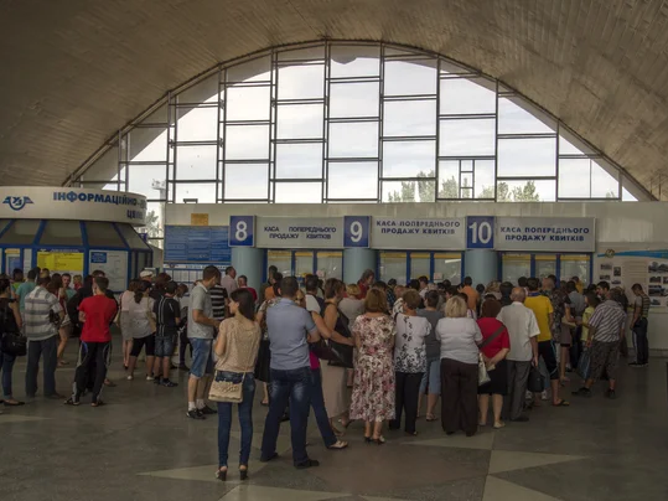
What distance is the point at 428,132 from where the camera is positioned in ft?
79.0

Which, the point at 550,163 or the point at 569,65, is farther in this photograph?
the point at 550,163

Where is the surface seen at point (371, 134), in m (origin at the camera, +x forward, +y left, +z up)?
(24.35, -1.21, 3.76)

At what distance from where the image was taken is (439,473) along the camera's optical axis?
19.8 feet

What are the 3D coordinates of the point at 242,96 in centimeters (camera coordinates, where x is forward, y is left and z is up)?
(2562, 314, 528)

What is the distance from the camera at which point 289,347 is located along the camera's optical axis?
6030 millimetres

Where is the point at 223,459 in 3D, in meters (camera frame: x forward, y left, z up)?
(5.76, 0.85, -1.61)

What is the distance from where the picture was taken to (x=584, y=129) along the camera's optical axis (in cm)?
2268

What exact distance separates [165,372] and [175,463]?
14.1 ft

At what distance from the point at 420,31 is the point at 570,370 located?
1338 centimetres

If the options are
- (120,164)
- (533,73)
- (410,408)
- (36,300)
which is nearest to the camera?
(410,408)

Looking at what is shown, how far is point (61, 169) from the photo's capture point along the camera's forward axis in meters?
26.7

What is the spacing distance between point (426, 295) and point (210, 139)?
18.5 metres

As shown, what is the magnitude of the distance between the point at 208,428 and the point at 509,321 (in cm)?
345

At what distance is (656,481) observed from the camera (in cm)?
583

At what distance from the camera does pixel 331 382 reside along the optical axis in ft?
23.9

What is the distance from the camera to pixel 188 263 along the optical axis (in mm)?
19975

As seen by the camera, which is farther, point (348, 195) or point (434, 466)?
point (348, 195)

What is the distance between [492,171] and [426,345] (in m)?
15.9

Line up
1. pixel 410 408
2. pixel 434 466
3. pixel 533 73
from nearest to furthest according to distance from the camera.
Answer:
pixel 434 466 → pixel 410 408 → pixel 533 73

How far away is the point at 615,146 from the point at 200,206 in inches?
475

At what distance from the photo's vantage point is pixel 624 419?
8391mm

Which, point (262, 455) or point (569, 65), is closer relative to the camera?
point (262, 455)
